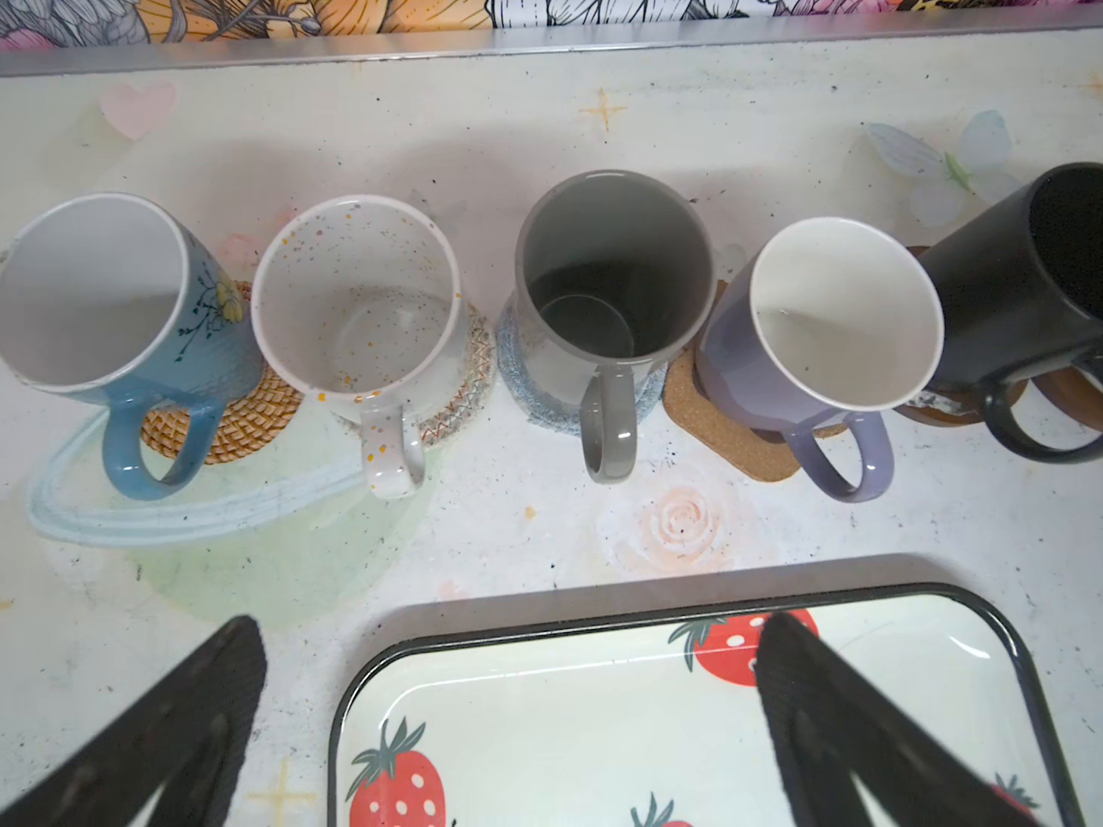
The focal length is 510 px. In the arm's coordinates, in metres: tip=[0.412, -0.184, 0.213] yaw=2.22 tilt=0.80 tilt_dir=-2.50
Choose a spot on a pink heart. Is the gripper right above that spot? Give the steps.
Pink heart: pixel (136, 108)
Where the gripper would land: (504, 583)
Offset right in the image: about -0.263 m
Offset up in the image: about 0.297 m
Image right, in the arm's axes = (cos(yaw), sin(yaw)) = (cos(2.22), sin(2.22)) = (-0.605, 0.797)
Image up, in the arm's axes = (-sin(yaw), cos(yaw)) = (-0.797, -0.605)
Move = offset right * image right + offset up * image up = -0.263 * (-0.605, 0.797) + 0.297 * (-0.797, -0.605) = (-0.078, -0.389) m
Goal = tip + move = (0.412, -0.184) + (-0.078, -0.389) = (0.334, -0.573) m
Length of the move = sqrt((-0.078)^2 + (-0.389)^2) = 0.397 m
Lined up (within 0.02 m)? 0.397 >= 0.02, so no
